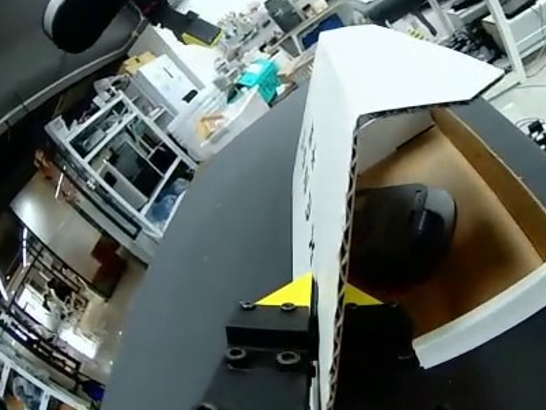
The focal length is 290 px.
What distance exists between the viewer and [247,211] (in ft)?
1.30

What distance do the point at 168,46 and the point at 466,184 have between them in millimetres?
5193

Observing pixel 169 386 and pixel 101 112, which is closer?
pixel 169 386

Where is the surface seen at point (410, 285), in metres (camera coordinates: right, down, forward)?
(0.082, 0.052, 0.158)

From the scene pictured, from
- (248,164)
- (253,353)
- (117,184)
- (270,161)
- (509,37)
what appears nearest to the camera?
(253,353)

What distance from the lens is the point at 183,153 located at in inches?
149.32

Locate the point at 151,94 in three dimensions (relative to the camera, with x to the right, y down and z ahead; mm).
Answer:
(-1856, -1553, 3783)

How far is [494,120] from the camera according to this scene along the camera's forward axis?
17.2 cm

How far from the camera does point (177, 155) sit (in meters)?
3.77

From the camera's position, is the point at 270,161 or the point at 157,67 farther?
the point at 157,67

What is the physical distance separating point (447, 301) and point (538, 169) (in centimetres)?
10.3

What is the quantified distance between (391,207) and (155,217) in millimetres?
3331

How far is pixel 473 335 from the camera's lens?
96 mm

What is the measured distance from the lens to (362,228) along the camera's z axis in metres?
0.20

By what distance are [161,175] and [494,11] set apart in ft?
11.70

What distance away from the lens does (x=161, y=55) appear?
4267 millimetres

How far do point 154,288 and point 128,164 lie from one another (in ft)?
10.10

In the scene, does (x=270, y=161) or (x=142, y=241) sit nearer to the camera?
(x=270, y=161)

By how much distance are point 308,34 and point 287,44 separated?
364 millimetres

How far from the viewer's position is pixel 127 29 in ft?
12.77

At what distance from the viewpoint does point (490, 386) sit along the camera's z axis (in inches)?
3.24

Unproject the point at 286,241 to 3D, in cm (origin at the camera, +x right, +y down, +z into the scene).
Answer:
(1.3, 3.6, 28.0)

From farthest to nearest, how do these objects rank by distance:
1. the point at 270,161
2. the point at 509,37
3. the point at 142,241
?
the point at 142,241, the point at 509,37, the point at 270,161
